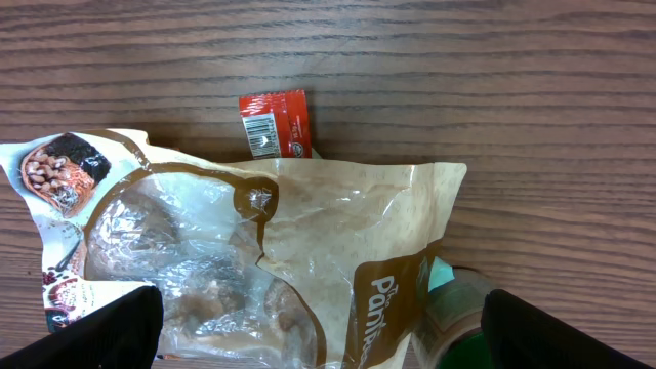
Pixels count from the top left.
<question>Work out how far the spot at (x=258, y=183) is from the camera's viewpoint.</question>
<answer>0.153 metres</answer>
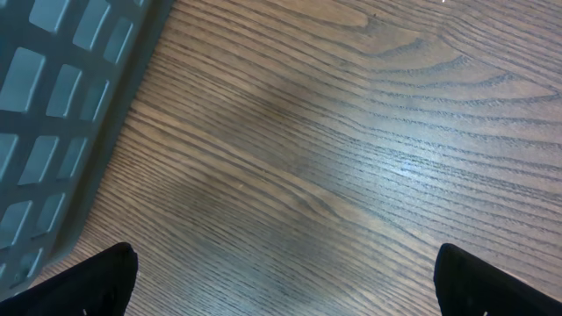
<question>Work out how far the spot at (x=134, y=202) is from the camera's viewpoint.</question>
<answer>0.214 metres</answer>
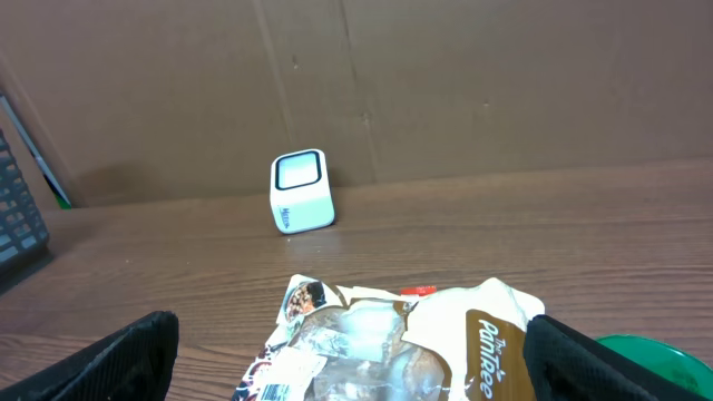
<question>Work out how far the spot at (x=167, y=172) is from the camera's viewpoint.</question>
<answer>0.787 metres</answer>
